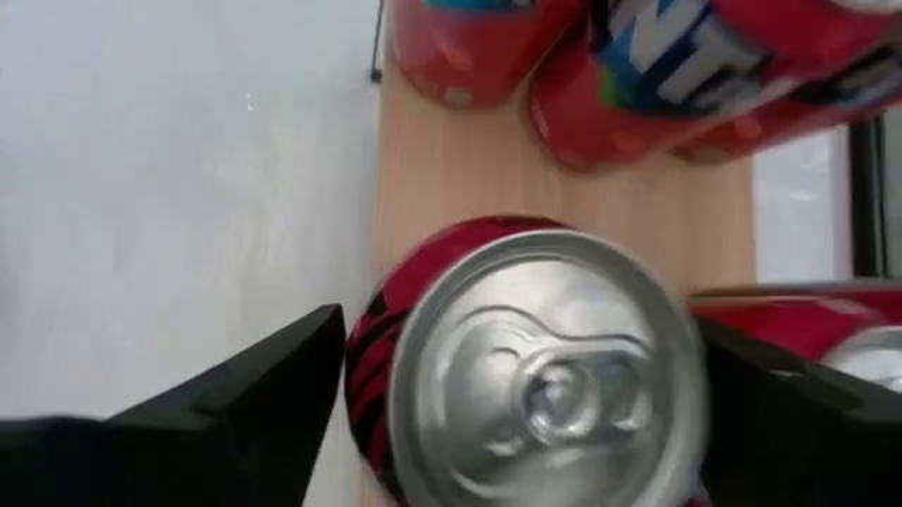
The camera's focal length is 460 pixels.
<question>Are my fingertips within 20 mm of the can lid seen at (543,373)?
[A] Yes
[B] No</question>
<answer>B</answer>
